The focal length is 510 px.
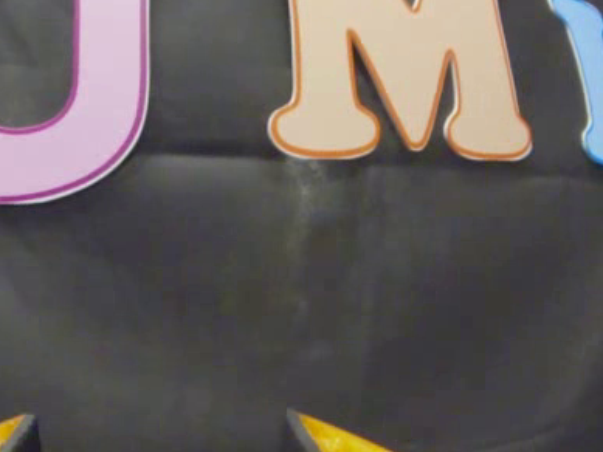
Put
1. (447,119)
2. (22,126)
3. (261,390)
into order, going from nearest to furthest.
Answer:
(22,126) < (261,390) < (447,119)

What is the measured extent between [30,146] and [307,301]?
0.248 metres

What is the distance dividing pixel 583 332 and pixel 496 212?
21.3 centimetres

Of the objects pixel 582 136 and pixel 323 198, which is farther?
pixel 582 136

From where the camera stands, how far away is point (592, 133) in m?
0.531

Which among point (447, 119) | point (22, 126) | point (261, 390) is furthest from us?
point (447, 119)

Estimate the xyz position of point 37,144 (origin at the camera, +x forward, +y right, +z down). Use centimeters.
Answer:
(31.8, -18.3, -6.7)

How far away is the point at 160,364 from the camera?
353 mm

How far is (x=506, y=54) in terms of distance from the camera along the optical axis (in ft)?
1.595

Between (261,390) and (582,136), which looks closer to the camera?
(261,390)

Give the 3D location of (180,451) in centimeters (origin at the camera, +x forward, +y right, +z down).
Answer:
(35.3, -8.5, 20.3)

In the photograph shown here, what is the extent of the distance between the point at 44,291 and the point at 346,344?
0.788 feet

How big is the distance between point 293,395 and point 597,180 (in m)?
0.446

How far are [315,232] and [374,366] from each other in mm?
139

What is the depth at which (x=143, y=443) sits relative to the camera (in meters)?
0.344

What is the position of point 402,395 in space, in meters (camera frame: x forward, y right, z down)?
(0.421, 0.096, 0.168)

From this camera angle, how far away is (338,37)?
410mm

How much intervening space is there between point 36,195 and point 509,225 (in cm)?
41.9

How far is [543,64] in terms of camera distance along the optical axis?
0.509 metres

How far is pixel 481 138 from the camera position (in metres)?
0.463

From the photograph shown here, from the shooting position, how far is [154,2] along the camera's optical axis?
357 mm

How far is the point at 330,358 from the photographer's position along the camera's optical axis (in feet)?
1.311

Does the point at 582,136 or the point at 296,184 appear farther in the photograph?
the point at 582,136
